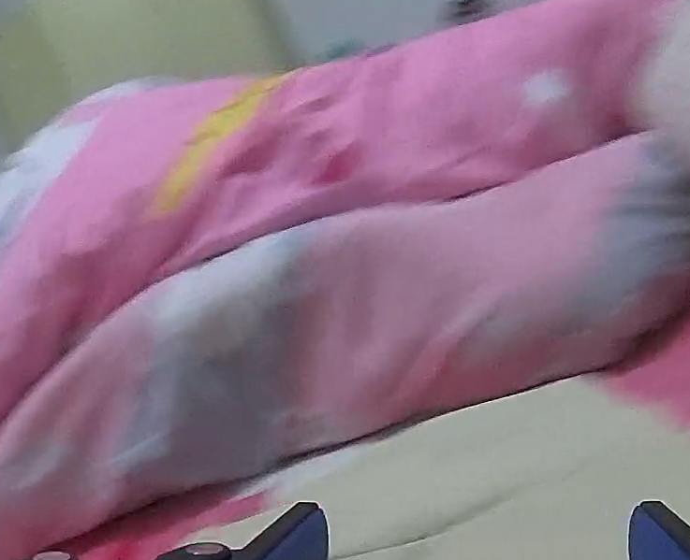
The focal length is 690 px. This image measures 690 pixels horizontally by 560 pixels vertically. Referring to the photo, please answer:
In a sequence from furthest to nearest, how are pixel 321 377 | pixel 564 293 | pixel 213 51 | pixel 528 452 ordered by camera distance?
pixel 213 51, pixel 321 377, pixel 564 293, pixel 528 452

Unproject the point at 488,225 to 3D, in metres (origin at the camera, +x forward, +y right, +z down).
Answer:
(0.480, 0.099, -0.038)

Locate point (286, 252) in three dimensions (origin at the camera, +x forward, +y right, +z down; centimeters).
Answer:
(52.9, -4.5, -2.1)

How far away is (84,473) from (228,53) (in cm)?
183.0

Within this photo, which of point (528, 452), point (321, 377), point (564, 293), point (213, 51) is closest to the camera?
point (528, 452)

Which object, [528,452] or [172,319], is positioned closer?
[528,452]

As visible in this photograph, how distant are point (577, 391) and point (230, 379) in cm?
29.5

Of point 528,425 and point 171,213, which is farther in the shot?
point 171,213

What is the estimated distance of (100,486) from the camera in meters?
0.59

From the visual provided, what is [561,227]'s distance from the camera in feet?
1.52

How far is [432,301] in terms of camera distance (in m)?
0.48

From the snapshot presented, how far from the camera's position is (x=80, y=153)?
0.70 metres

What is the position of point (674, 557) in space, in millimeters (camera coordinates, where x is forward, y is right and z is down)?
(93, 50, 43)

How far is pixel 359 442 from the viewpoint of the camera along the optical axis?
0.53m

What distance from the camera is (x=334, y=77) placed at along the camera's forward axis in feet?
2.15

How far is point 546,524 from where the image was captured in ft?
0.88

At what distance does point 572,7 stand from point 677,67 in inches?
8.71

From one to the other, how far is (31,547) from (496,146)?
1.933ft

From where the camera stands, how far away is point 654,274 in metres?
0.43

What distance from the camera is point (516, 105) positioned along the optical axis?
59.8cm

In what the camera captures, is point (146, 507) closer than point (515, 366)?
No

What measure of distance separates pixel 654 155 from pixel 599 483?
36.3 cm

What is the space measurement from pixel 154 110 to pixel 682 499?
66.0 centimetres
